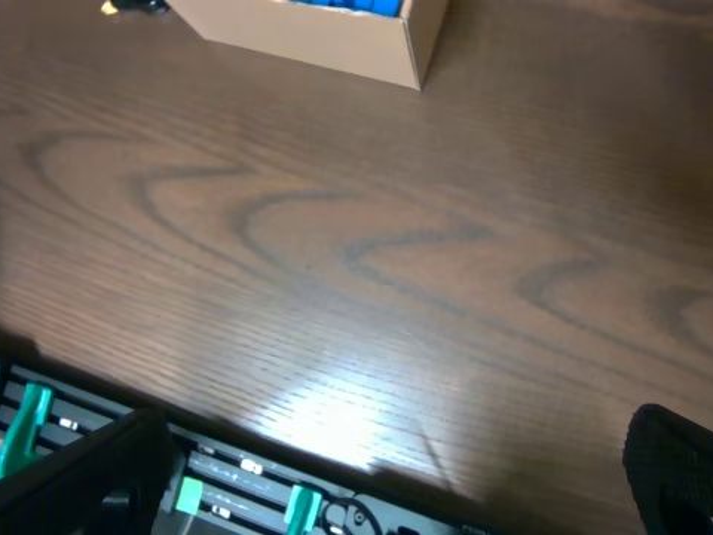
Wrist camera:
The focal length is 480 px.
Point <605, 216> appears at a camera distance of 33.6 cm.
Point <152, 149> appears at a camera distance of 41.7 cm.
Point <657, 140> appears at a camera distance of 33.1 cm.
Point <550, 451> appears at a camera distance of 33.6 cm.
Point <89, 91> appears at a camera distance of 43.3 cm.
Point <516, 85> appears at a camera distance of 35.5 cm.
